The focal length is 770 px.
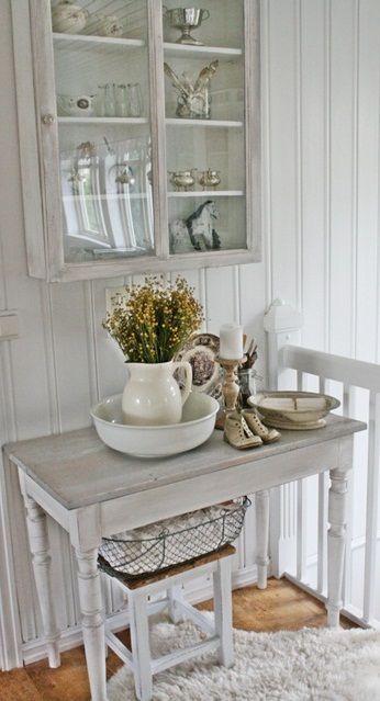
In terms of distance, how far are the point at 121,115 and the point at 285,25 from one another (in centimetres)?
80

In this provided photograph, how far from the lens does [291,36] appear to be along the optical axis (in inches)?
99.4

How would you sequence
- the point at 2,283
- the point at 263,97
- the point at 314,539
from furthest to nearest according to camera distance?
the point at 314,539
the point at 263,97
the point at 2,283

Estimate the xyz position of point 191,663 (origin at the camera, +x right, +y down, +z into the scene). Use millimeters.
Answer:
(5, 924, 2279)

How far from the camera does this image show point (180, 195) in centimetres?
219

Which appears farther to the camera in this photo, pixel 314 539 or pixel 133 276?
pixel 314 539

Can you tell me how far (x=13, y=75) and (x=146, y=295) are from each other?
0.67 meters

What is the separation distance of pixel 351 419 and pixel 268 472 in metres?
0.36

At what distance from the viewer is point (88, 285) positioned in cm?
225

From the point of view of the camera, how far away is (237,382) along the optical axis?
7.79ft

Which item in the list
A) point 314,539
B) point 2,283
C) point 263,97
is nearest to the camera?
point 2,283

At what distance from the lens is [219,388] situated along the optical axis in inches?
94.3

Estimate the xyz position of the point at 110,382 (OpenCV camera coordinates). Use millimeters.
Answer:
(-243, 97, 2352)

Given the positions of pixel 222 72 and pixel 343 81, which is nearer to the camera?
pixel 222 72

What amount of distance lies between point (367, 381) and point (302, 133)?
0.88 metres

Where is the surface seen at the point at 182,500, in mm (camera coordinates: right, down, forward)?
(-18, 383, 1965)

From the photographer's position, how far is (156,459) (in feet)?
6.59

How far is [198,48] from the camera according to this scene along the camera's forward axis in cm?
215

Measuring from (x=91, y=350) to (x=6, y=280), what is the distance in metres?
0.34

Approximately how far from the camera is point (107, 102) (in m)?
2.03

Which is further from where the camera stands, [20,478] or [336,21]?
[336,21]

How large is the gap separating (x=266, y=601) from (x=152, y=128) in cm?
162

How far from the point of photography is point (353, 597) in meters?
3.06
